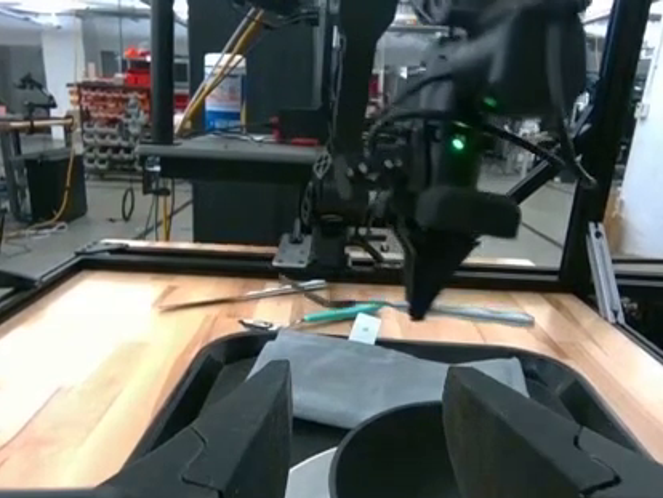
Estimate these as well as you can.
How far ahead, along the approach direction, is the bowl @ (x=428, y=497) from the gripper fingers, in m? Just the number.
0.177
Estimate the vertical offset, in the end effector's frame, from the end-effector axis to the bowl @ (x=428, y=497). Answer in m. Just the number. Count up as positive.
-0.185
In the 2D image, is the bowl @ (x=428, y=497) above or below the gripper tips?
below
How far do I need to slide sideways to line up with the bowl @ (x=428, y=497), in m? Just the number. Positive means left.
-0.059
